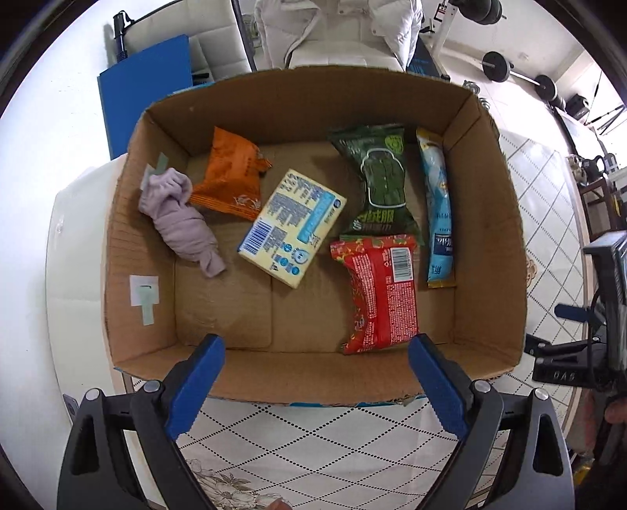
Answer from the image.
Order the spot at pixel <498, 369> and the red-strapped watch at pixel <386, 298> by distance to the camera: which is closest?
Not visible

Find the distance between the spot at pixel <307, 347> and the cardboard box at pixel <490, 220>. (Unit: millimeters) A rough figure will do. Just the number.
219

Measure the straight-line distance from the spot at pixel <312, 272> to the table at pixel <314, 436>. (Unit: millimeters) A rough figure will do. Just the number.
196

